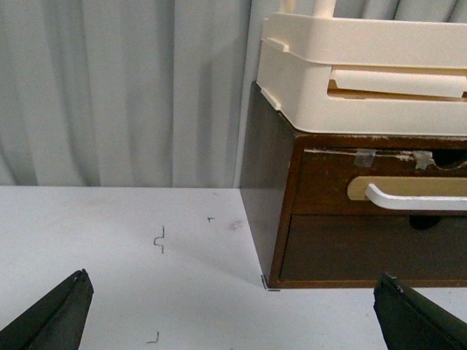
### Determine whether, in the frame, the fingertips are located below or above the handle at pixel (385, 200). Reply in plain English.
In the frame, the fingertips are below the handle at pixel (385, 200).

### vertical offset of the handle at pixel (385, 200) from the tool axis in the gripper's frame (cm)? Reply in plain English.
You'd move 11.0 cm down.

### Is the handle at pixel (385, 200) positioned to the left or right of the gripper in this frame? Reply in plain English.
The answer is right.

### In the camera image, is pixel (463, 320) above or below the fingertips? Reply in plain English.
In the camera image, pixel (463, 320) is below the fingertips.

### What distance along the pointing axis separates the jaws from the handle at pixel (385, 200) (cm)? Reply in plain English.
The handle at pixel (385, 200) is 23.3 cm ahead.

